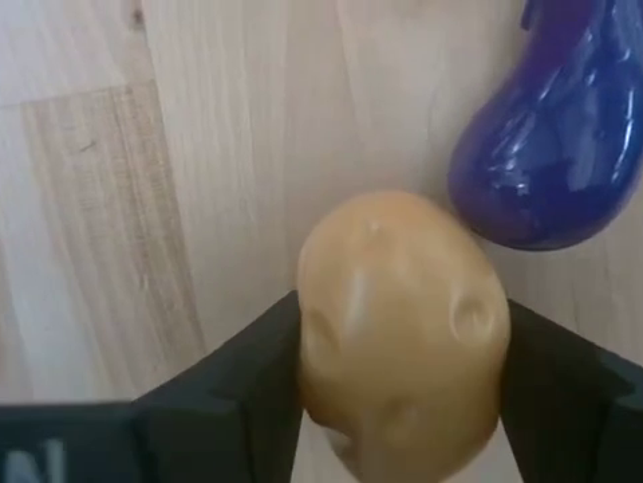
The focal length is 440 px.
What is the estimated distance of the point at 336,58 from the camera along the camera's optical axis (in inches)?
3.50

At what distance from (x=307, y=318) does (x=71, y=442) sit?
4.7cm

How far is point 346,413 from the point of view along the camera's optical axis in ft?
0.256

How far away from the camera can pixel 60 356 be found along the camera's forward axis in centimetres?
10.1

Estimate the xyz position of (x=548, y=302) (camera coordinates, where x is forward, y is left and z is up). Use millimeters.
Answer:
(90, -49, -13)

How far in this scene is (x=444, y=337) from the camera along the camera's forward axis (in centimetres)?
7.4

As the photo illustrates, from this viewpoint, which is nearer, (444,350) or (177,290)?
(444,350)

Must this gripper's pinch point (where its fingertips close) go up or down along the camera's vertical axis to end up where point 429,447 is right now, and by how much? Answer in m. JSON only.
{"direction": "down", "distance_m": 0.020}

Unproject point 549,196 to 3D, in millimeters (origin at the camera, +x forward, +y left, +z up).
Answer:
(60, -33, 6)

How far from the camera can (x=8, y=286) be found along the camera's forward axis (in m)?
0.101

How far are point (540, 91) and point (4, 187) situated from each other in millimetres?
106

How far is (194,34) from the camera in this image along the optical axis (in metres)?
0.091

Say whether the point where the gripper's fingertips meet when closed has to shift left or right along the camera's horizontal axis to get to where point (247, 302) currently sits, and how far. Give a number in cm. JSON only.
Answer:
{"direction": "left", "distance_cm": 3.7}

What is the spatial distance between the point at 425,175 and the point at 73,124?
2.92 inches

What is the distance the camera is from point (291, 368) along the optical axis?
0.240 ft

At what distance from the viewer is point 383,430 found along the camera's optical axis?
7.8 centimetres

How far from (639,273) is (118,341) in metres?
0.115

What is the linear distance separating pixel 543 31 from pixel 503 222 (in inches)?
1.15

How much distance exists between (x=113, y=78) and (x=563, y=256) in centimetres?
10.1

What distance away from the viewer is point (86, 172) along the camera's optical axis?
9.6cm

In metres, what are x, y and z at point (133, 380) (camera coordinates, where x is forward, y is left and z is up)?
(0.101, 0.041, -0.031)

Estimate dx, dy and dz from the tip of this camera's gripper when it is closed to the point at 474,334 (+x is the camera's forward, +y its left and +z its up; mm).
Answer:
(-32, -7, 1)

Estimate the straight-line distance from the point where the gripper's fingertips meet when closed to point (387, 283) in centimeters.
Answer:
3.6
